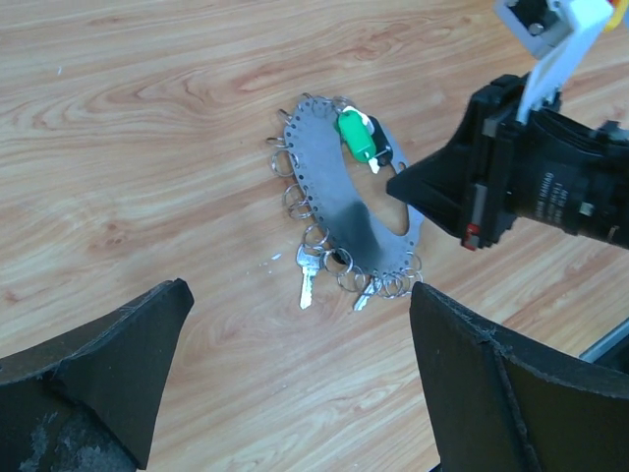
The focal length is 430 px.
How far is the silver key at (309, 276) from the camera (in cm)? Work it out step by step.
True size ≈ 4.2 cm
Edges: (309, 254), (309, 306)
Size in pixels = 306 - 254 = 52 px
Depth = focal length * true size / size in pixels = 430 * 4.2 / 52 = 34.7 cm
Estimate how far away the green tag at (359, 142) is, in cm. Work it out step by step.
True size ≈ 4.7 cm
Edges: (343, 111), (369, 159)
Size in pixels = sqrt((369 - 343)^2 + (159 - 111)^2) = 55 px
Depth = focal length * true size / size in pixels = 430 * 4.7 / 55 = 36.7 cm
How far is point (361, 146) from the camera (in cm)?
37.6
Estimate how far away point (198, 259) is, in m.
0.323
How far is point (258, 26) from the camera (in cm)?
38.4
